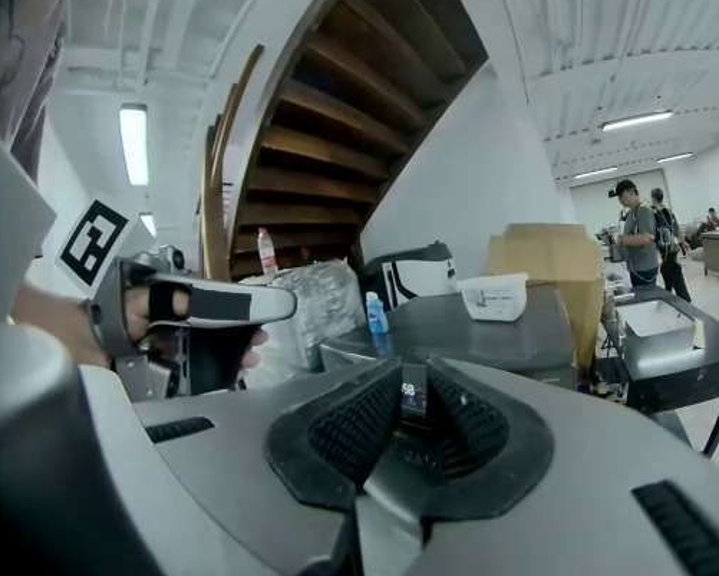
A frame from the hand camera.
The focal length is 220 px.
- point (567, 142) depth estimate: 6.7 ft.
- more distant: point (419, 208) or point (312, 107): Point (419, 208).
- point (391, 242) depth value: 6.5 ft.
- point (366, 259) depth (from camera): 7.4 ft.
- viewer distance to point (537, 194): 4.1 ft.
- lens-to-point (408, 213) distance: 5.9 ft.
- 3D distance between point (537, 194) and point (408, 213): 3.7 ft.
